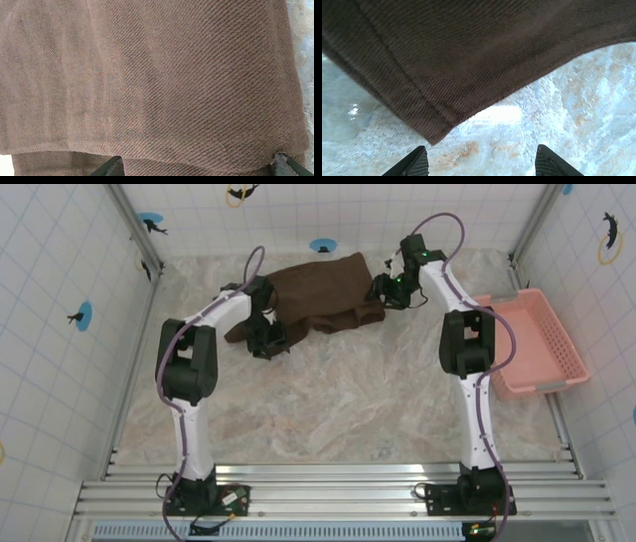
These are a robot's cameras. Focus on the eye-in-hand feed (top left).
How far are the tips of the gripper jaws from the pants near 146,38?
My estimate: 0.064 m.
